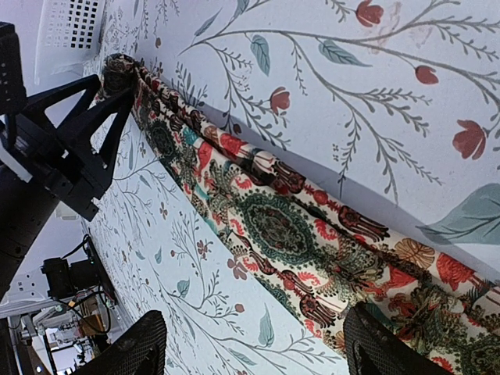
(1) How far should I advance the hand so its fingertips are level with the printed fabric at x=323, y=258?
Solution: 12mm.
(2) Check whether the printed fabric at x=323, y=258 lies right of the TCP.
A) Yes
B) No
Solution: A
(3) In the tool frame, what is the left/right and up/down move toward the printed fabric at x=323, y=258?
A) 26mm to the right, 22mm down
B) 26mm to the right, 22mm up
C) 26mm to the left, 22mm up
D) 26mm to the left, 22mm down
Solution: B
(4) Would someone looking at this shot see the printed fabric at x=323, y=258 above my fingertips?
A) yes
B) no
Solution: A
